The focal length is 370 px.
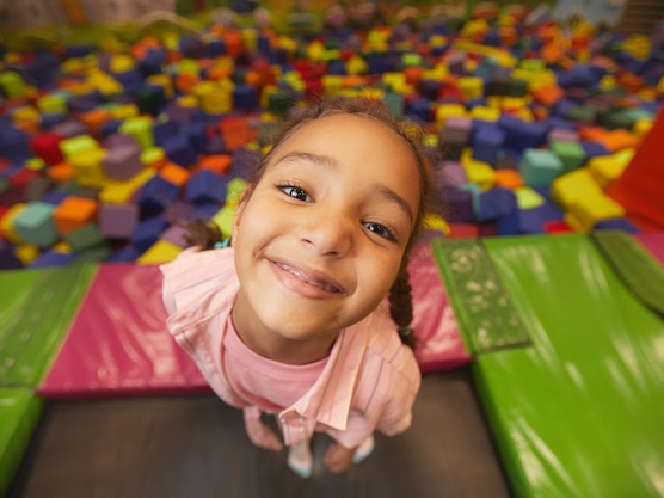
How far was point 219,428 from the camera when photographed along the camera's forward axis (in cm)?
111

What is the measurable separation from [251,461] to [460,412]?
0.63 meters

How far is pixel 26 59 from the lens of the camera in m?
3.77

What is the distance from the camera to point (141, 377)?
1140 millimetres

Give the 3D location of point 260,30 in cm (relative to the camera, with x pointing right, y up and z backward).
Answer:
(-80, 248, -426)

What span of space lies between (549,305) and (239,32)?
403cm

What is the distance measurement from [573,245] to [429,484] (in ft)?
3.56

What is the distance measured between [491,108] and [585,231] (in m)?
1.52

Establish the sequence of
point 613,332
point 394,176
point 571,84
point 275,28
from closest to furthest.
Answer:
point 394,176
point 613,332
point 571,84
point 275,28

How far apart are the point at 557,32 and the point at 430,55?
1706 millimetres

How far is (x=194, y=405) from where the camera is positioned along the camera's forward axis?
3.77 ft

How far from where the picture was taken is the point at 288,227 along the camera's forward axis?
0.54 m

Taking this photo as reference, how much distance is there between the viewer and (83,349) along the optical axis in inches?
47.0

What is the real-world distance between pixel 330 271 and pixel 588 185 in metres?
2.09

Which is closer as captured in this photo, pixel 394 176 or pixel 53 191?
pixel 394 176

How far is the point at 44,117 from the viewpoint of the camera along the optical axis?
109 inches

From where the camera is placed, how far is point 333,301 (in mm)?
515

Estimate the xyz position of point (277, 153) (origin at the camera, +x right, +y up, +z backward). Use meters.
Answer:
(-0.10, 0.17, -0.68)

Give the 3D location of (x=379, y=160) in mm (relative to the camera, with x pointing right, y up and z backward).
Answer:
(73, 136, -572)

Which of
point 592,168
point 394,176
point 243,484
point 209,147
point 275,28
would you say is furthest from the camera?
point 275,28

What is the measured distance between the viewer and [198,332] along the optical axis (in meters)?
0.83

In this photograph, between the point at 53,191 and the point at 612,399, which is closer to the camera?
the point at 612,399

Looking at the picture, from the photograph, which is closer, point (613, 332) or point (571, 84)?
point (613, 332)
